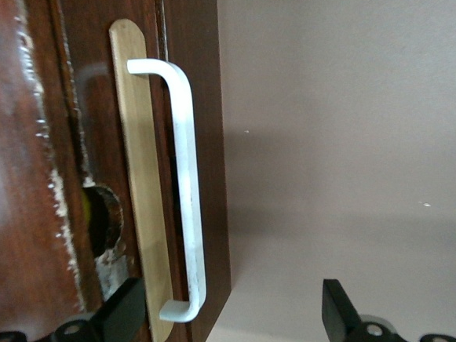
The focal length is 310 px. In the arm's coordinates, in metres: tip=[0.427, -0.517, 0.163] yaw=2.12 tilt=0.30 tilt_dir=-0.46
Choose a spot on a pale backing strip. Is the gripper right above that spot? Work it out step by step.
Pale backing strip: at (144, 185)
Where the gripper would land: (283, 198)
Offset right in the picture ≈ -0.061 m
Offset up in the picture ≈ 0.054 m
Picture right, in the arm's axes = (cos(yaw), sin(yaw)) = (cos(2.12), sin(2.12)) = (-0.522, 0.853)
Picture up, in the arm's axes = (-sin(yaw), cos(yaw)) = (-0.853, -0.522)
Move = offset right * picture right + offset up * picture up = -0.061 * (-0.522, 0.853) + 0.054 * (-0.853, -0.522) = (-0.014, -0.080) m
Target = tip + move = (0.427, -0.517) + (-0.014, -0.080) = (0.413, -0.597) m
Length of the move = sqrt((-0.014)^2 + (-0.080)^2) = 0.081 m
Lined up (within 0.02 m)? 0.081 >= 0.02, so no
